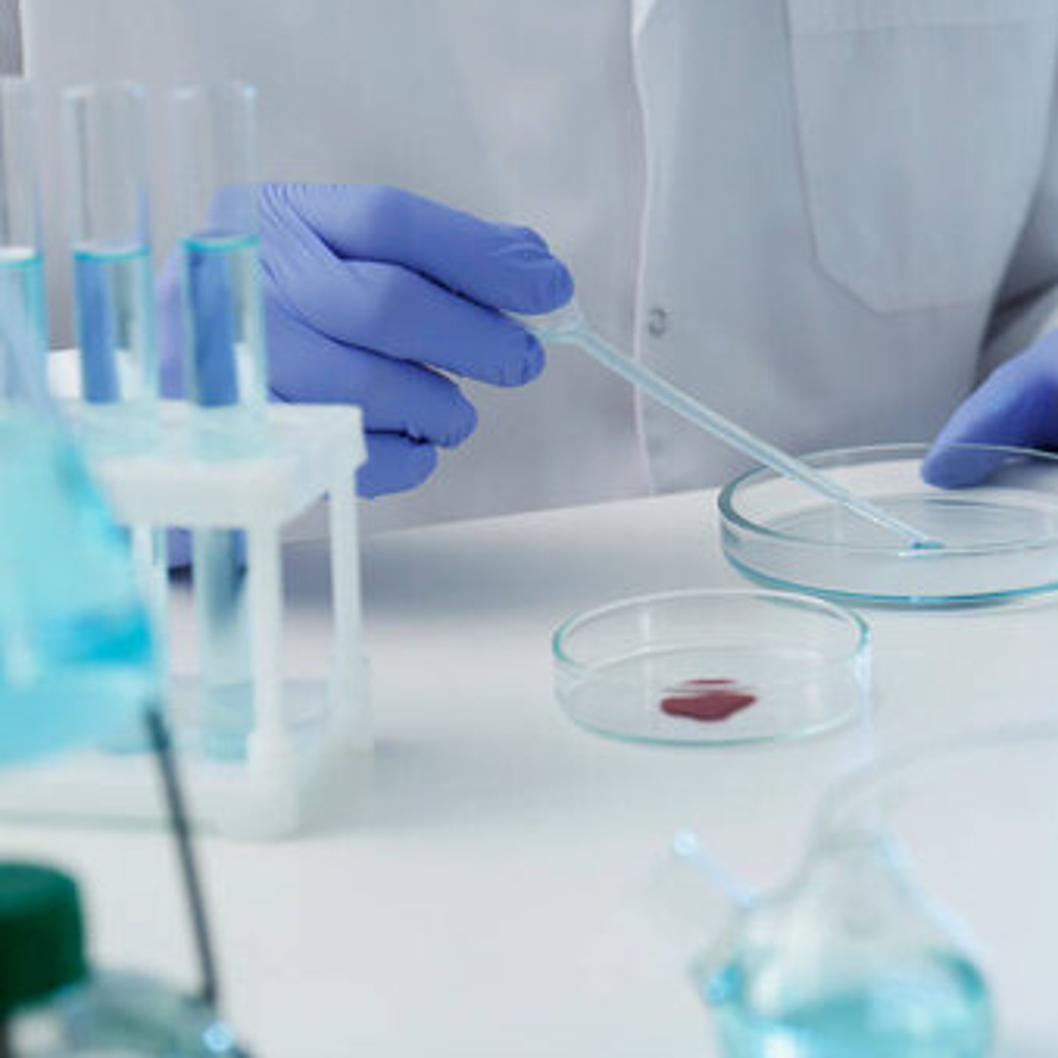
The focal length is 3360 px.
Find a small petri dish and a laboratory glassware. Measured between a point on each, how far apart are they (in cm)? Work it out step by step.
Small petri dish: pixel (965, 522), depth ≈ 87.5 cm
Laboratory glassware: pixel (220, 376), depth ≈ 68.5 cm
Gap across the image ≈ 16.1 cm
Depth gap = 87.5 − 68.5 = 19.0 cm
Straight-line distance = √(gap across the image² + depth gap²) = √(16.1² + 19.0²) = 24.9 cm
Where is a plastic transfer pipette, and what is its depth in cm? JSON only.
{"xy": [713, 419], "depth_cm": 84.7}
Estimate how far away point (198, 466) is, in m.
0.673
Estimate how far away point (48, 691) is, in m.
0.515
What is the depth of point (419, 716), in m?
0.749
